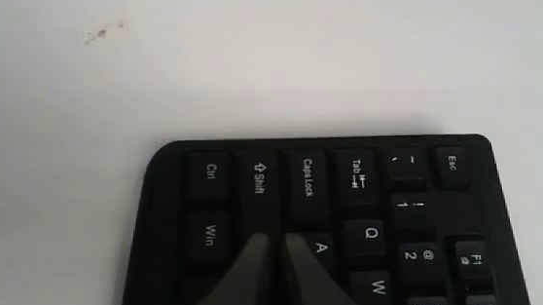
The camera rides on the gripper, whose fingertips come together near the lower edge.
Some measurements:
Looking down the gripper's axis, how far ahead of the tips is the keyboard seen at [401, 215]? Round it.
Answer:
about 6 centimeters
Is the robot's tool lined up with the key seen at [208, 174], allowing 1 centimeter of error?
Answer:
no
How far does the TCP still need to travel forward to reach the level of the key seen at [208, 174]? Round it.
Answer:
about 7 centimeters
